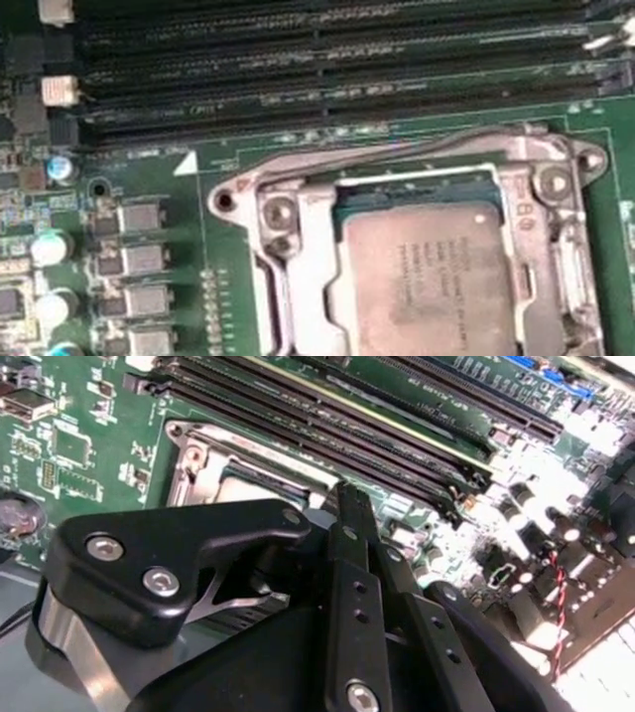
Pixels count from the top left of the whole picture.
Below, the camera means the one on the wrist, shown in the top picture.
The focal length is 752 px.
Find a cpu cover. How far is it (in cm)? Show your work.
Pixel: (560, 336)
Edges: (258, 314), (593, 272)
Span in pixels = sqrt((593 - 258)**2 + (314 - 272)**2) = 338 px
Real span ~ 8.4 cm
Depth = focal length * real span / span in pixels = 752 * 8.4 / 338 = 18.7 cm
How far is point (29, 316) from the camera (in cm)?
19.1
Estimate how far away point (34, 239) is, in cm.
19.3
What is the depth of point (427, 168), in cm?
19.1
